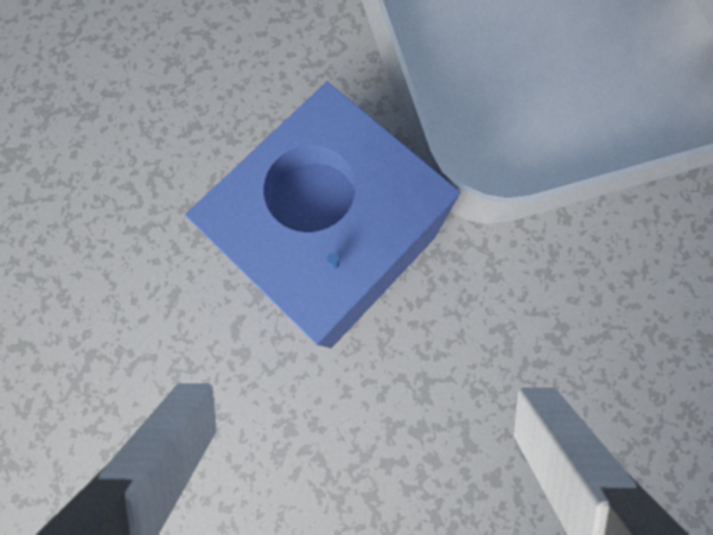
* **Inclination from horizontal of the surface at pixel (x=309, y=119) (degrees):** 0
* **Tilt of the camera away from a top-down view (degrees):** 12
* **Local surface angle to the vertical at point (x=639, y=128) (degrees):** 90
